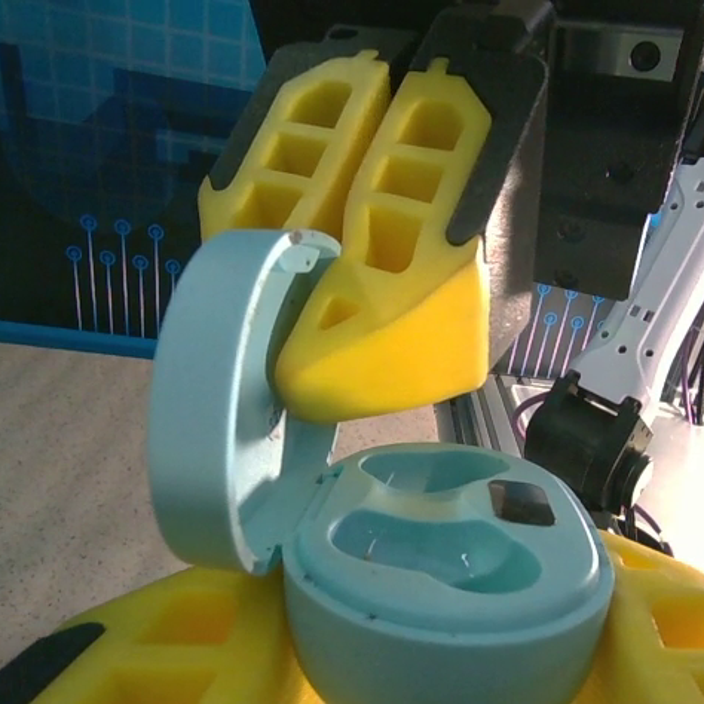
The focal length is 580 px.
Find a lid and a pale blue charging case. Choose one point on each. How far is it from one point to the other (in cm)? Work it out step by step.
Lid: pixel (235, 464), depth ≈ 6.7 cm
Pale blue charging case: pixel (443, 615), depth ≈ 5.4 cm
Gap in the image plane ≈ 2.7 cm
Depth gap = 6.7 - 5.4 = 1.3 cm
Total distance = √(gap in the image plane² + depth gap²) = √(2.7² + 1.3²) = 3.0 cm
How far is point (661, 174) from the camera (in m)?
0.128
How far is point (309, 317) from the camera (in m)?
0.085
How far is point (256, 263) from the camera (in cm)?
6.7
